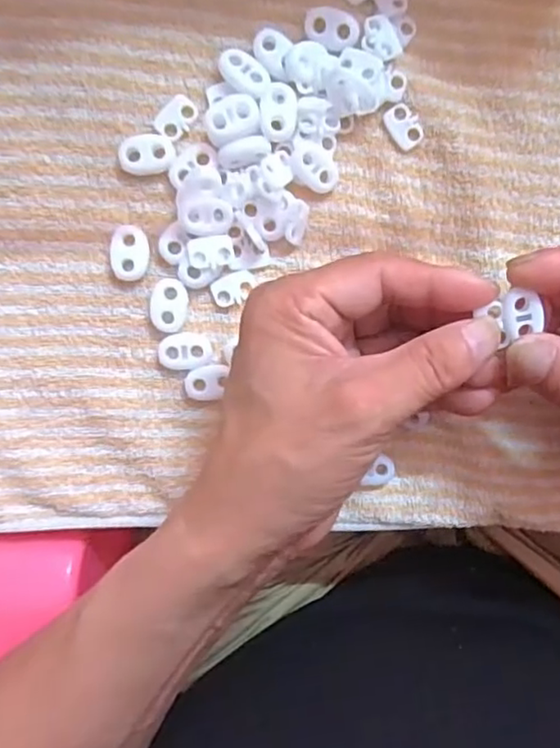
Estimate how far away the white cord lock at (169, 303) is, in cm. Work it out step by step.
Endpoints: (168, 278), (168, 334)
Actual size ≈ 2.4 cm
Size in the image = 334 - 278 = 56 px
Focal length ≈ 630 px
Distance from the camera = focal length × actual size / size in the image = 630 × 2.4 / 56 = 27.0 cm
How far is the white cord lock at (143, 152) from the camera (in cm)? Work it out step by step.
Endpoints: (117, 154), (176, 154)
Actual size ≈ 2.4 cm
Size in the image = 176 - 117 = 59 px
Distance from the camera = focal length × actual size / size in the image = 630 × 2.4 / 59 = 25.6 cm
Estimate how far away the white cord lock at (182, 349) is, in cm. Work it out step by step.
Endpoints: (157, 351), (214, 351)
Actual size ≈ 2.5 cm
Size in the image = 214 - 157 = 57 px
Distance from the camera = focal length × actual size / size in the image = 630 × 2.5 / 57 = 27.6 cm
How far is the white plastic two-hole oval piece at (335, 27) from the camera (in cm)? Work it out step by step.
Endpoints: (304, 30), (359, 30)
Actual size ≈ 2.3 cm
Size in the image = 359 - 304 = 55 px
Distance from the camera = focal length × actual size / size in the image = 630 × 2.3 / 55 = 26.3 cm
